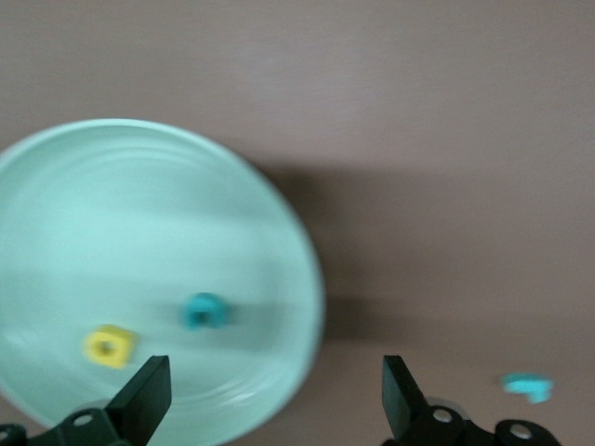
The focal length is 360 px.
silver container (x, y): not in this picture
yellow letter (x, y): x=109, y=346
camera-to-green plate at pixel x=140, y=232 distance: 20.5 cm
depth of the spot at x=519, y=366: 23.3 cm
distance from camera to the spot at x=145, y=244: 20.7 cm
